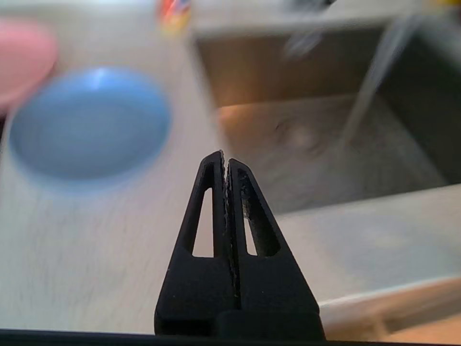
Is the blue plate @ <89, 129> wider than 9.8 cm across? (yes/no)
yes
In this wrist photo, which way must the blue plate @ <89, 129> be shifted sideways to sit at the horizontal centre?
right
